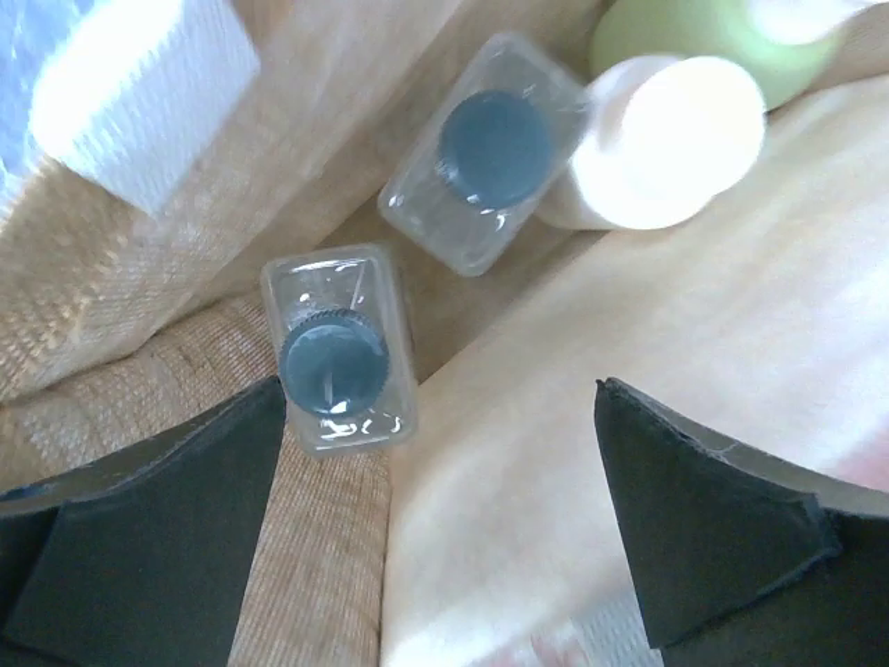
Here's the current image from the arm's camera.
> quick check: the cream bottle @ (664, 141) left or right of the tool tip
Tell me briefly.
Should be right.
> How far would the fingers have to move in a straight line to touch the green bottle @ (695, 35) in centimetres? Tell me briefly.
That's about 18.8cm.
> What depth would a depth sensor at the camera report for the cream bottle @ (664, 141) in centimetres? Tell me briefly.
Looks like 18.8cm.
